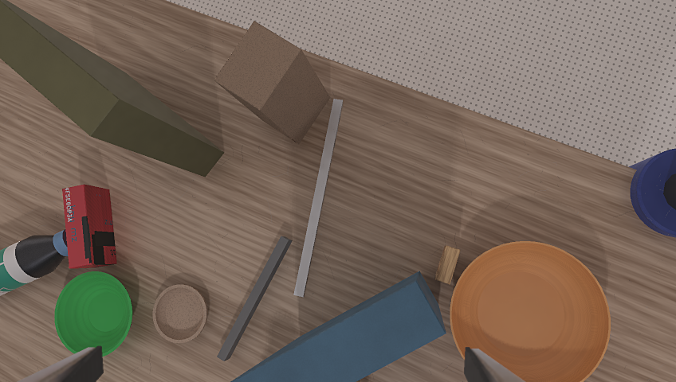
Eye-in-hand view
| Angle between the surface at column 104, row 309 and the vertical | 90° |
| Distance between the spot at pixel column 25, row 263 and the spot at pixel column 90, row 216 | 9.4cm |
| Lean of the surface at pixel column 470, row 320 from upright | 53° |
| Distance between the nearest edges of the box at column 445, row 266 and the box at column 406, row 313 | 1.1cm |
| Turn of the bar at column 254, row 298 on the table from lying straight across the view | 62° |
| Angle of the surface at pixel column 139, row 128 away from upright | 0° |
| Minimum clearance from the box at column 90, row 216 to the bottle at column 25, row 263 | 0.8cm |
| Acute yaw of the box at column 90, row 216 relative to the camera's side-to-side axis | 80° |
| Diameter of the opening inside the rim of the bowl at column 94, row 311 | 9.2cm |
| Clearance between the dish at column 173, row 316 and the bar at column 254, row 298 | 3.1cm |
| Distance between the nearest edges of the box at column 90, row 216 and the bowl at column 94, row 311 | 0.6cm |
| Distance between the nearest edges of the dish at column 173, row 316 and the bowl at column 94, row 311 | 2.2cm |
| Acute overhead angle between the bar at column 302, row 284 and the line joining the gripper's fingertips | 79° |
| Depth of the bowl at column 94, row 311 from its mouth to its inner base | 2.5cm |
